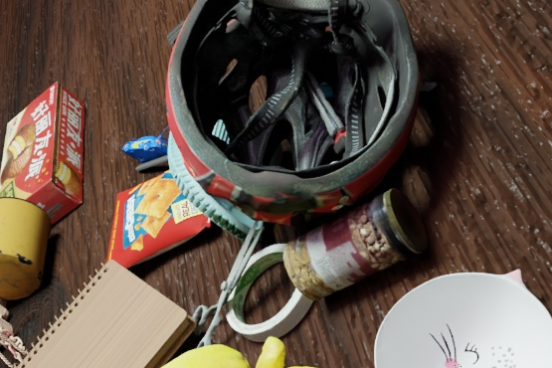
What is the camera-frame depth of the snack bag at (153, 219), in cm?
100.7
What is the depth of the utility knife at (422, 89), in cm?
88.6
